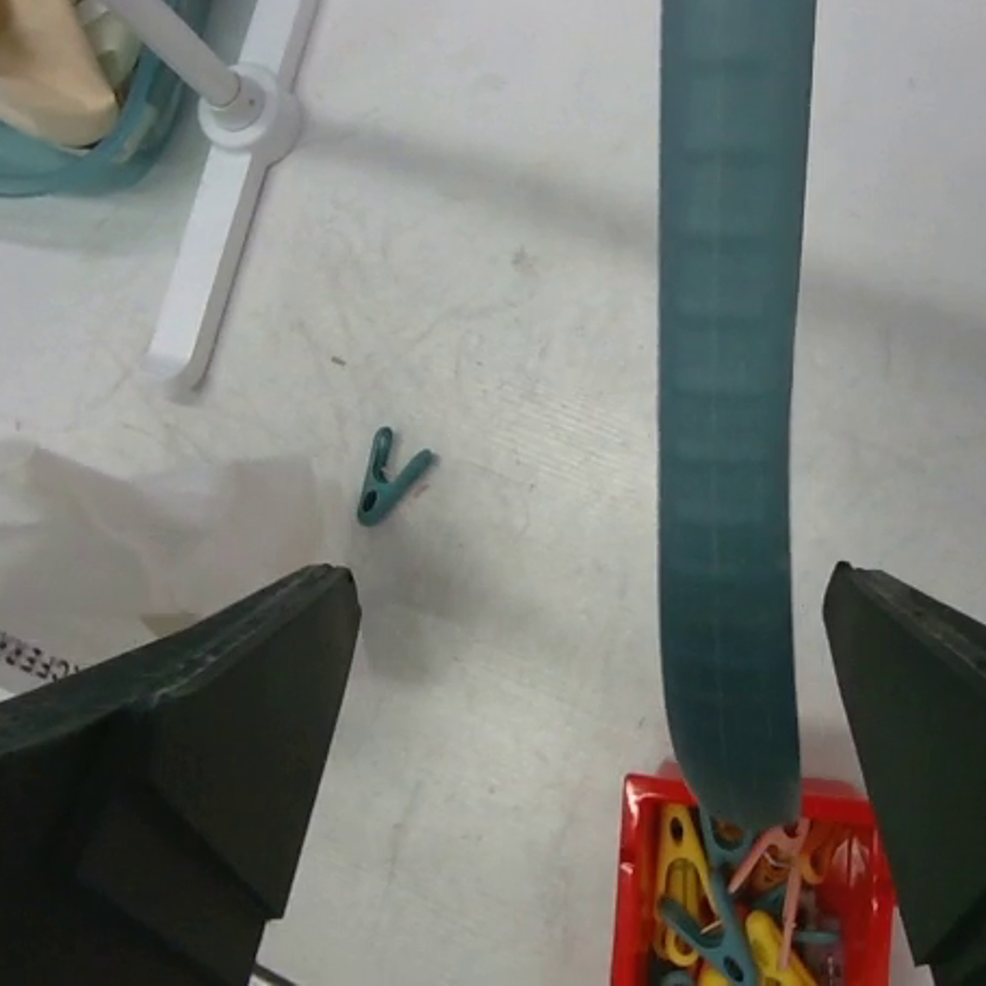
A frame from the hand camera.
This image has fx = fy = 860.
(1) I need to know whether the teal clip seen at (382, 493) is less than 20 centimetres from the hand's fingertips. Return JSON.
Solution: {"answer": false}
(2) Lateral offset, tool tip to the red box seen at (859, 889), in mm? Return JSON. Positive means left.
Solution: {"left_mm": -124}
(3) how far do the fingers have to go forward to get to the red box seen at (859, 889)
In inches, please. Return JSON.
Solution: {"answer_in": 0.7}
